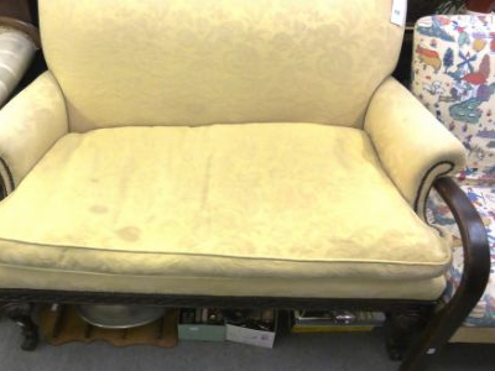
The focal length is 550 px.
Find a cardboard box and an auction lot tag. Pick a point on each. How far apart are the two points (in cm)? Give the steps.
Cardboard box: pixel (253, 334), depth ≈ 158.5 cm
Auction lot tag: pixel (399, 8), depth ≈ 164.4 cm
Gap in the image plane ≈ 105.0 cm
Depth gap = 164.4 - 158.5 = 5.9 cm
Distance = √(gap in the image plane² + depth gap²) = √(105.0² + 5.9²) = 105.2 cm
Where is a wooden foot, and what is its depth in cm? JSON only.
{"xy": [404, 330], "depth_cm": 150.0}
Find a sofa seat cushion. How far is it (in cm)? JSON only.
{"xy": [212, 205], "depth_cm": 143.9}
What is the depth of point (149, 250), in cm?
132.9
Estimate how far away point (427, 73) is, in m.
1.629
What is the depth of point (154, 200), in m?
1.456
